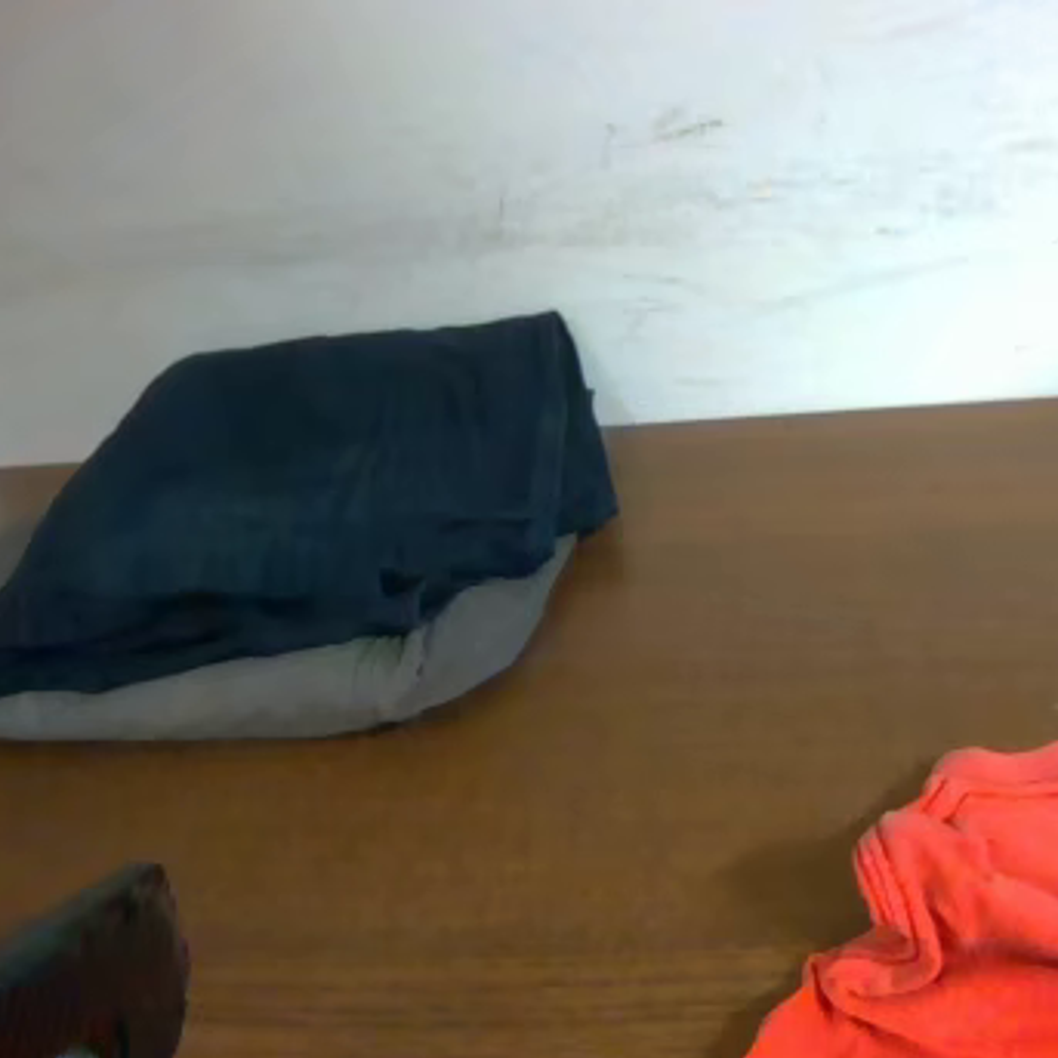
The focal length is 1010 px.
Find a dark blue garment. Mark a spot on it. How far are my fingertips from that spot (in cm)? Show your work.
Where the fingertips would meet: at (667, 912), depth ≈ 9.5 cm
Dark blue garment: at (334, 476), depth ≈ 46.9 cm
Forward = object depth − fingertip depth = 46.9 − 9.5 = 37.4 cm
Right of the fingertips ≈ -16.0 cm
Down from the fingertips ≈ -7.2 cm
Straight-line distance = √(forward² + right² + down²) = √(37.4² + (-16.0)² + (-7.2)²) = 41.3 cm
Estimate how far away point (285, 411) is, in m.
0.520
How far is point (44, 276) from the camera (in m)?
0.616
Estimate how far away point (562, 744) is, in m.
0.373
